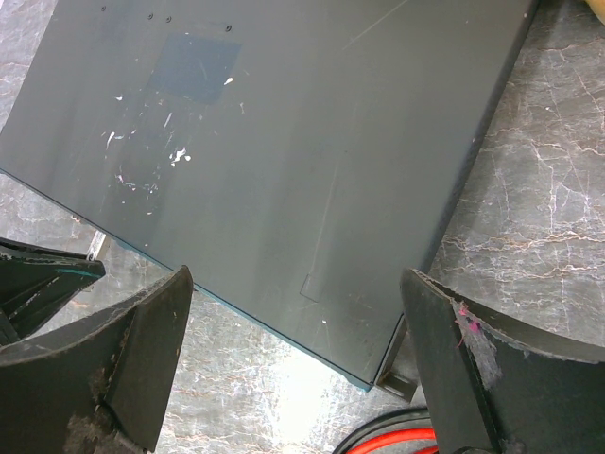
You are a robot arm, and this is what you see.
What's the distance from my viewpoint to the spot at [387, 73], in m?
0.227
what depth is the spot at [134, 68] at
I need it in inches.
12.6
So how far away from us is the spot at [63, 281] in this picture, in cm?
28.4
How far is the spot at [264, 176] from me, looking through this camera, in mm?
247
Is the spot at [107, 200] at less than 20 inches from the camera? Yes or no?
yes
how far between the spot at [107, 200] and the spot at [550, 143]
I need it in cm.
32.3
